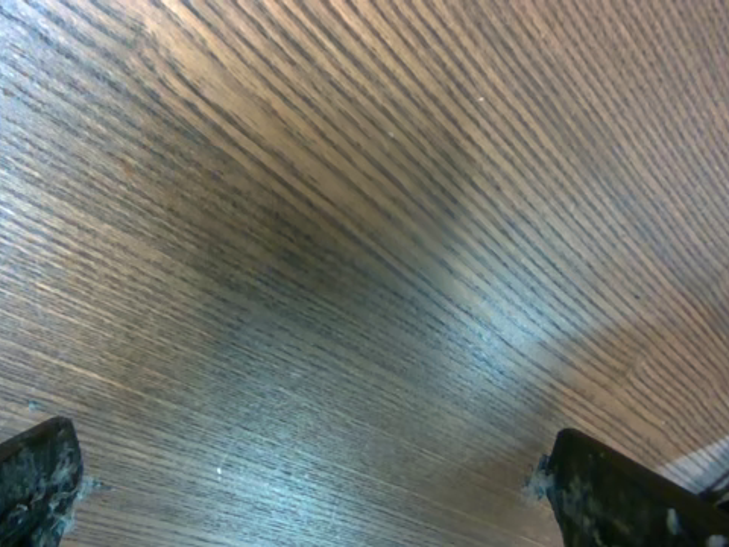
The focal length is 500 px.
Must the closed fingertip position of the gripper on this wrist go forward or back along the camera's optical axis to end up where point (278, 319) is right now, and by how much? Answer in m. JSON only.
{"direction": "forward", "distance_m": 0.017}

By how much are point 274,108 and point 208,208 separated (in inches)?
0.92

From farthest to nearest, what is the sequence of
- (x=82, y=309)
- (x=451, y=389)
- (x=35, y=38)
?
(x=451, y=389) > (x=82, y=309) > (x=35, y=38)

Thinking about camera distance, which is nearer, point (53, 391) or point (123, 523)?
point (53, 391)

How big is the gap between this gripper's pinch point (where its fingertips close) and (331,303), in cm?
3.4

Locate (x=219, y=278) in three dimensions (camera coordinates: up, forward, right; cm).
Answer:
(-0.1, 10.3, -3.1)

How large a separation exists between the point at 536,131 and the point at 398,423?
83 mm

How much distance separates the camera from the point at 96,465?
11.1 centimetres

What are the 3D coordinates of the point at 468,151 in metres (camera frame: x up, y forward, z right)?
(0.027, 0.111, 0.023)

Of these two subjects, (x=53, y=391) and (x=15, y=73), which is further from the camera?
(x=53, y=391)

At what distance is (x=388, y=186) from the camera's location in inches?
4.24

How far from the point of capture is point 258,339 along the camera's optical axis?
112 millimetres

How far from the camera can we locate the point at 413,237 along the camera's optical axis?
0.379 ft

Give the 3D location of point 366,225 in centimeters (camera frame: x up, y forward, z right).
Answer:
(1.1, 11.0, 0.0)

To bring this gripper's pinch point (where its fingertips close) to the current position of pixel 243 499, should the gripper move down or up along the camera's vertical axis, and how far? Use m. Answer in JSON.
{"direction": "down", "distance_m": 0.028}

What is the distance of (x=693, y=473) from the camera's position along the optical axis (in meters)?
0.209

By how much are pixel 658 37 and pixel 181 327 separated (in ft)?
0.410

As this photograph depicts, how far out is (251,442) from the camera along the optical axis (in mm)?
124

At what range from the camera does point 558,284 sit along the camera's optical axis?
13.8cm

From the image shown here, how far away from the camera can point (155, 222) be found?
93 millimetres

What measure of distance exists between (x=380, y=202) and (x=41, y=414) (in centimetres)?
8.7

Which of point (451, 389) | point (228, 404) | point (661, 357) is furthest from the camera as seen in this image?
point (661, 357)

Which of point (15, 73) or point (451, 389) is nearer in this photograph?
point (15, 73)

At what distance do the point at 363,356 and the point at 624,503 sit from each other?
0.064 metres

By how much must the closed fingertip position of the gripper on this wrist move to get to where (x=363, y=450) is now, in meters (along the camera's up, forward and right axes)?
(-0.016, 0.044, 0.009)

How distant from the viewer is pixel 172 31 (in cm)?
8.1

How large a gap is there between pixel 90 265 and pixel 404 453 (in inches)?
3.95
